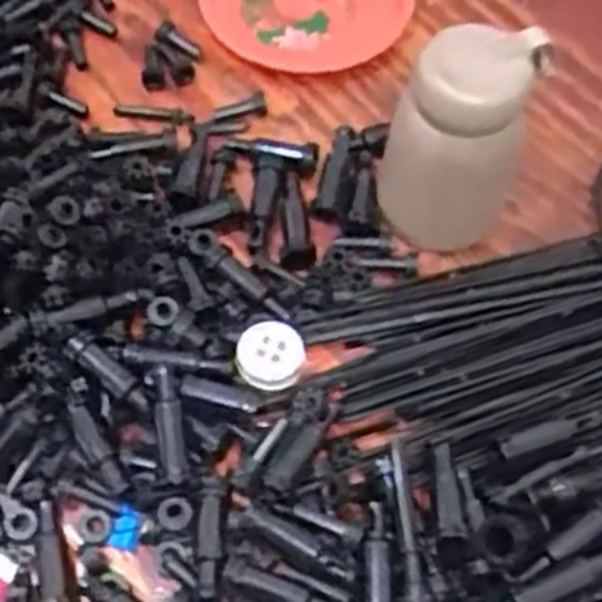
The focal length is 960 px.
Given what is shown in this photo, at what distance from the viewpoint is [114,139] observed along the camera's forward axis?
67.9cm

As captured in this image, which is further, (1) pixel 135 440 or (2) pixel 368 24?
(2) pixel 368 24

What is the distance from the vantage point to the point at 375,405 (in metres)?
0.580

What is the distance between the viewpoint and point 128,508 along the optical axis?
53.6 cm

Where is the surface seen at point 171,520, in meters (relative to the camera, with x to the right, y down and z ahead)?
(-0.071, 0.121, 0.528)

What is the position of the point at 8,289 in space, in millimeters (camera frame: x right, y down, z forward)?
(-178, -7, 576)

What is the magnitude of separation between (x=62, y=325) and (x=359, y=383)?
0.599 ft

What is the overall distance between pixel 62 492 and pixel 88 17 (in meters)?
0.384

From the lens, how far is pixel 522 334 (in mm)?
609

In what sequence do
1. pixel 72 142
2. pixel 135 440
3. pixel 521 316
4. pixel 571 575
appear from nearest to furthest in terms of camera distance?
pixel 571 575 → pixel 135 440 → pixel 521 316 → pixel 72 142

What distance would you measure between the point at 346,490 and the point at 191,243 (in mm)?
188

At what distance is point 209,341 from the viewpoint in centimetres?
58.7

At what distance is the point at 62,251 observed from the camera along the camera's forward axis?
0.590m

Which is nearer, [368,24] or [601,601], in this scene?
[601,601]

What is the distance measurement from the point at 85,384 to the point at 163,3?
36.8cm

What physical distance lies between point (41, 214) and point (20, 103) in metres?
0.132

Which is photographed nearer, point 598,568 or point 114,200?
point 598,568

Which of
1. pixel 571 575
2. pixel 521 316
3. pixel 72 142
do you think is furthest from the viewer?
pixel 72 142

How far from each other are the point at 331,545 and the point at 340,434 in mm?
70

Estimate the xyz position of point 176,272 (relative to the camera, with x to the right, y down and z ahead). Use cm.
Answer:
(-7.8, -1.8, 60.4)

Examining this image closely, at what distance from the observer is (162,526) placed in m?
0.529

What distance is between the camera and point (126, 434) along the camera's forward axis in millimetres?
558

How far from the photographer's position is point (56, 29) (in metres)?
0.739
